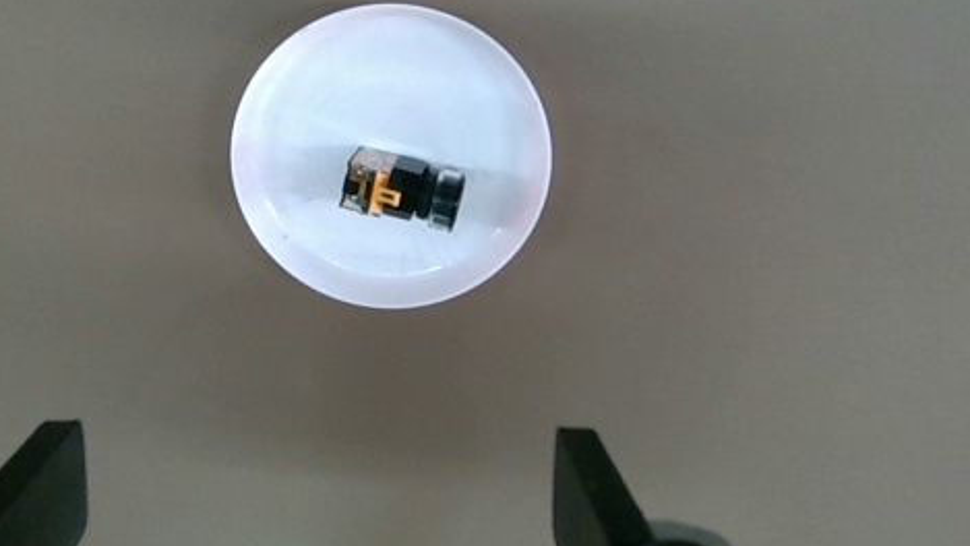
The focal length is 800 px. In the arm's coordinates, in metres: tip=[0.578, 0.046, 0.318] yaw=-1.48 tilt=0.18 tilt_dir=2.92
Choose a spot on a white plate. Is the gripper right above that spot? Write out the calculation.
White plate: at (400, 79)
Where the gripper would land: (384, 107)
Gap right in the picture ≈ 0.010 m
Gap up in the picture ≈ 0.017 m
Picture right, in the arm's axes = (cos(yaw), sin(yaw)) = (cos(-1.48), sin(-1.48)) = (0.091, -0.996)
Picture up, in the arm's axes = (-sin(yaw), cos(yaw)) = (0.996, 0.091)
Move = gap right × picture right + gap up × picture up = 0.010 × (0.091, -0.996) + 0.017 × (0.996, 0.091) = (0.018, -0.008) m
New position = tip + move = (0.578, 0.046) + (0.018, -0.008) = (0.596, 0.038) m
Length of the move = √(0.018² + (-0.008)²) = 0.01970 m
Lined up (within 0.02 m)? 0.01970 < 0.02, so yes
